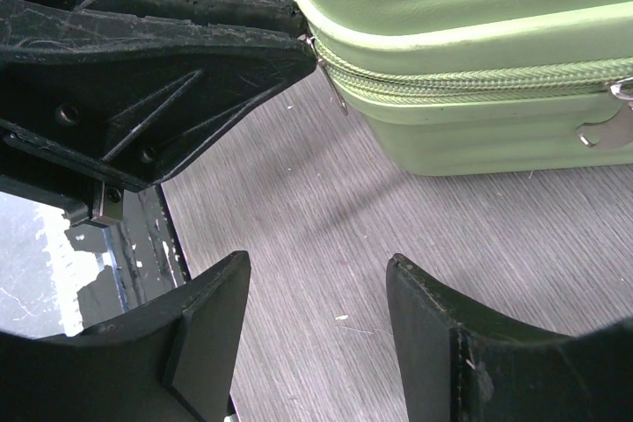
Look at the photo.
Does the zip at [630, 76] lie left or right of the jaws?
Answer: right
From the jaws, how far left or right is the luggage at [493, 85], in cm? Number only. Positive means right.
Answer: 5.2
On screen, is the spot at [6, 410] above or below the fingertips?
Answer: below
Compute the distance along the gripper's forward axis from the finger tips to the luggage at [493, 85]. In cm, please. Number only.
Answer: 1.5
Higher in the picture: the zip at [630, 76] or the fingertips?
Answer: the zip at [630, 76]
